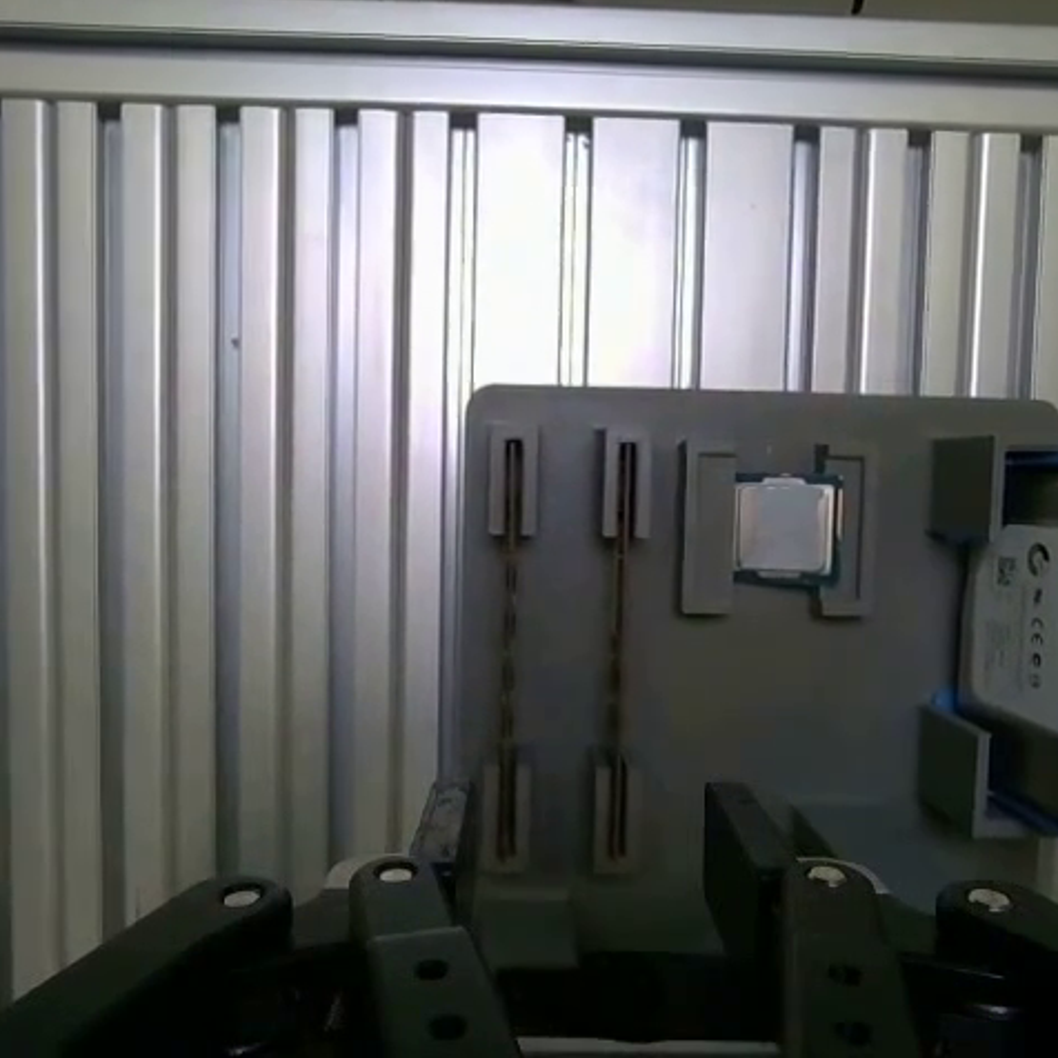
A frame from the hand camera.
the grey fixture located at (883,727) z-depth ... 30.4 cm
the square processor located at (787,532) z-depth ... 29.1 cm
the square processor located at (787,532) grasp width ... 3.2 cm
